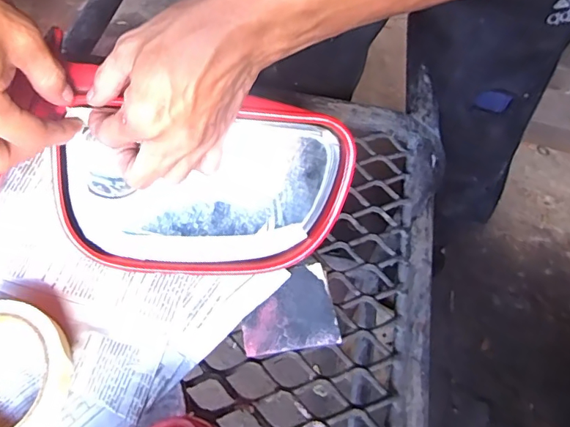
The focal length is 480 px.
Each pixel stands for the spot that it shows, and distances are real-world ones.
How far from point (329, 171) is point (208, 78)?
0.122 metres

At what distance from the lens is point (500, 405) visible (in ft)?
2.914

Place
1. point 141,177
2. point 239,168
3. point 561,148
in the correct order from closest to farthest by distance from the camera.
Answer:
point 141,177
point 239,168
point 561,148

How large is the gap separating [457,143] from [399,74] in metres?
0.830

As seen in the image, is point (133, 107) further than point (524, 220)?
No

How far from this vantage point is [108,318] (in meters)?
0.345

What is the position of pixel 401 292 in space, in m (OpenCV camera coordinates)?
(0.090, 0.060, 0.391)

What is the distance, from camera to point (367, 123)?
461 millimetres

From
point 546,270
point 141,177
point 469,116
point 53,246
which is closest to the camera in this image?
point 141,177

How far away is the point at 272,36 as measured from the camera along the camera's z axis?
246mm

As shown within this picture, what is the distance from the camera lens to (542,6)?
39.3 cm

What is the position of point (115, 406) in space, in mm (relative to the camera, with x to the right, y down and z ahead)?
(-111, 125, 314)

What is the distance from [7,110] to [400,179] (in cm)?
32.5

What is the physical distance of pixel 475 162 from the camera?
0.507 metres

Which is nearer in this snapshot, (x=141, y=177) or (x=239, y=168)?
(x=141, y=177)

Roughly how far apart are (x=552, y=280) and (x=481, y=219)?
48.6 centimetres

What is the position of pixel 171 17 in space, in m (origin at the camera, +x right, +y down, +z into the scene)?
(-0.059, -0.102, 0.239)

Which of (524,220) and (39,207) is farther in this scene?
(524,220)

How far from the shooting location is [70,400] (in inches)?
12.49

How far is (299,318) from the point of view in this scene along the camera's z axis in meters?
0.362

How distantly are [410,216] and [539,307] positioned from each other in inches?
27.10

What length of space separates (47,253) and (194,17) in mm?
229

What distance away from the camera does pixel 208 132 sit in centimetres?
25.9
